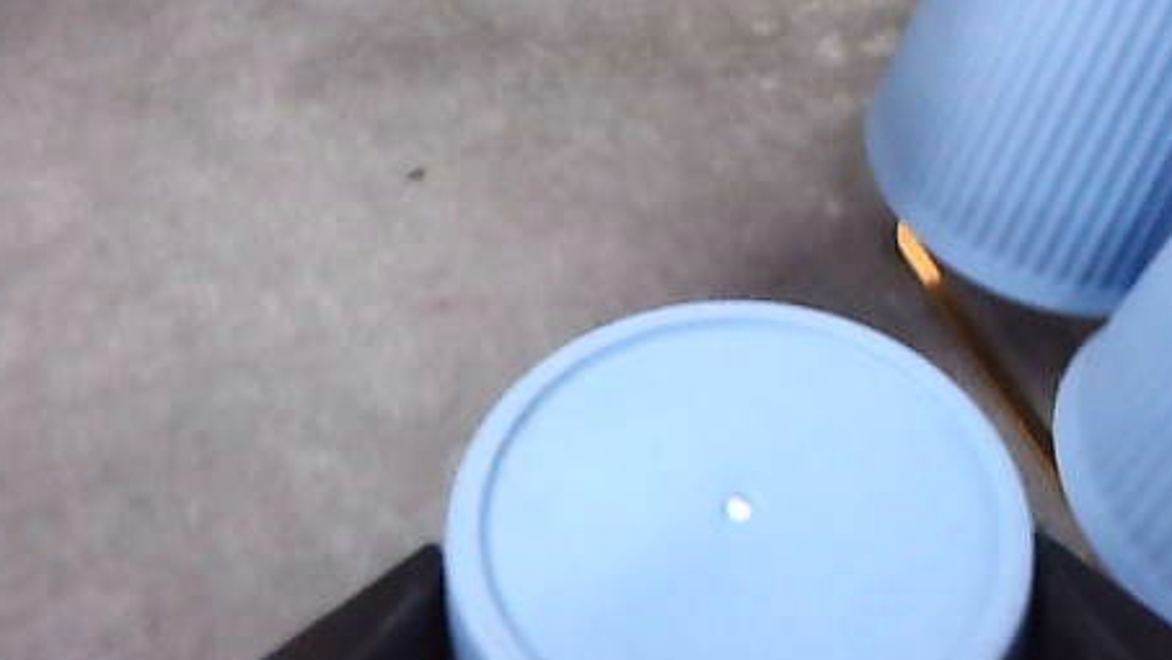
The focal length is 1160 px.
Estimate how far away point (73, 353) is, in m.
0.251
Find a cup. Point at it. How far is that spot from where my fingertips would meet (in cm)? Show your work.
Where the fingertips would meet: at (739, 581), depth ≈ 12.3 cm
Cup: at (741, 526), depth ≈ 10.4 cm
Ahead = object depth − fingertip depth = 10.4 − 12.3 = -1.9 cm
Right of the fingertips ≈ 0.0 cm
Down from the fingertips ≈ -1.0 cm
Distance = √(ahead² + right² + down²) = √((-1.9)² + 0.0² + (-1.0)²) = 2.1 cm
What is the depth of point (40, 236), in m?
0.272
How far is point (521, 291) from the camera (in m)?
0.270
